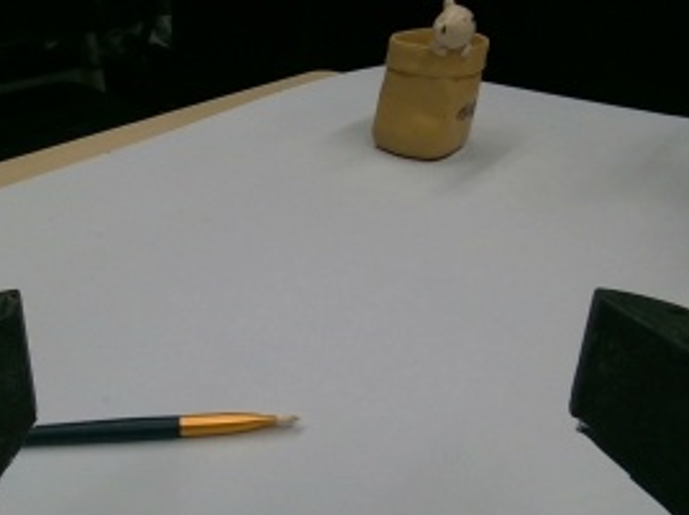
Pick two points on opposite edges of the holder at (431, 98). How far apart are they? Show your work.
True size ≈ 6.9 cm
Opposite edges: (385, 70), (478, 89)
Size in the image = √((478 - 385)² + (89 - 70)²) = 95 px
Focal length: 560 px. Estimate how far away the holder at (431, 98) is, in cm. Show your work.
Depth = focal length × true size / size in the image = 560 × 6.9 / 95 = 40.7 cm
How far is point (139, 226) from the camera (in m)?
0.335
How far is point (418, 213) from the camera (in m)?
0.348
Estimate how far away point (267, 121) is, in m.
0.490
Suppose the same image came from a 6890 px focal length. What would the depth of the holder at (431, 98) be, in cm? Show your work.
Depth = focal length × true size / size in the image = 6890 × 6.9 / 95 = 500.4 cm
